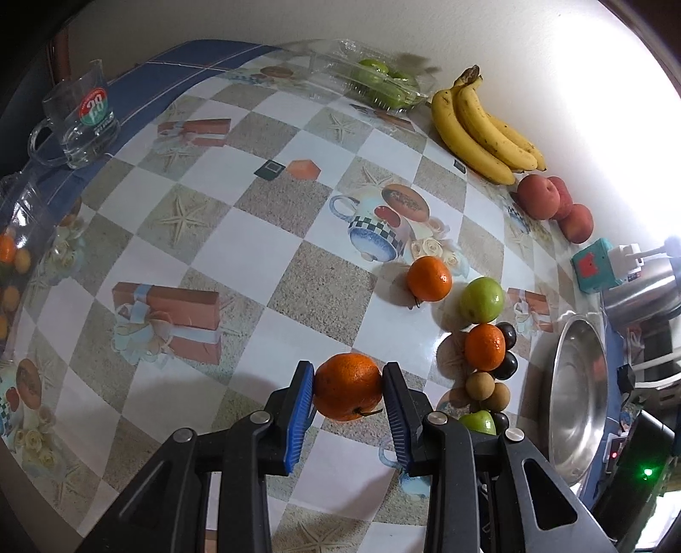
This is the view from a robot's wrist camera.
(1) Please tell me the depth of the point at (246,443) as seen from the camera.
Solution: 0.063 m
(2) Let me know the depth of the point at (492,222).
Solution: 0.276 m
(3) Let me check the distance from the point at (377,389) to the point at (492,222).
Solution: 0.270 m
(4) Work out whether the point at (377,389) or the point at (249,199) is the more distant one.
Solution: the point at (249,199)
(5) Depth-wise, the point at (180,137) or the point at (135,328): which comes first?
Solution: the point at (135,328)
